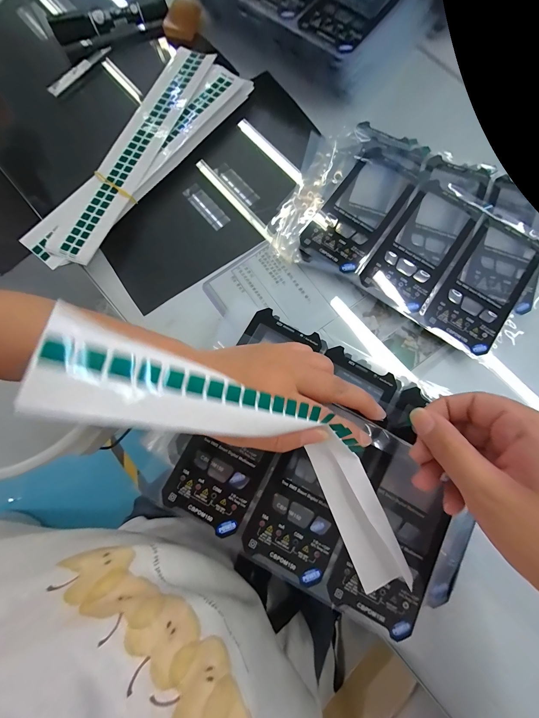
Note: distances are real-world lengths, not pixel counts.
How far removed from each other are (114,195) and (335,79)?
279 mm

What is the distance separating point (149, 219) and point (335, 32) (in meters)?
0.278

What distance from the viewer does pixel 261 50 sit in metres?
0.328

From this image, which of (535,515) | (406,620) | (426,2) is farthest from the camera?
(426,2)

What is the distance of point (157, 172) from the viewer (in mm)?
315

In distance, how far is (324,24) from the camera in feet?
0.936

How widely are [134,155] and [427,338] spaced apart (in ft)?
1.255

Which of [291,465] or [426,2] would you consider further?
[426,2]

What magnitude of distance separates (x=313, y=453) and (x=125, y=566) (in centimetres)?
16.7

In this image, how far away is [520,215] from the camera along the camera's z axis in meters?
0.278

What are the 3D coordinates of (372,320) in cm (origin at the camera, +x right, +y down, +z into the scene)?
(11.2, -4.0, 28.6)

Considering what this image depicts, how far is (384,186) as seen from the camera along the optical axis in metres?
0.298

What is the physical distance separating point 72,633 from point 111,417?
159 millimetres

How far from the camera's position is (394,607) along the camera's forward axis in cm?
20.1

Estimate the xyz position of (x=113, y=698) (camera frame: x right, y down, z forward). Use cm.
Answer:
(-8.5, 18.8, 15.4)

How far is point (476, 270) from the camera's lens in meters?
0.271

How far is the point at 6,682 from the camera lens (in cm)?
13.9

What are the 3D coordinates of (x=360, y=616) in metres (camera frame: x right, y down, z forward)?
(0.070, 0.196, 0.202)

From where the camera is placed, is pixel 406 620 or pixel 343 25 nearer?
pixel 406 620

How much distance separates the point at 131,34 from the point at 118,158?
0.701ft

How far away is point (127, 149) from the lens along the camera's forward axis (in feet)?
1.055

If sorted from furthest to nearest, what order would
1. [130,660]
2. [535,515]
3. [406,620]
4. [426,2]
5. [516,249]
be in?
[426,2] > [516,249] > [406,620] > [130,660] > [535,515]

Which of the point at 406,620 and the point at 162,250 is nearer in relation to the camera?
the point at 406,620
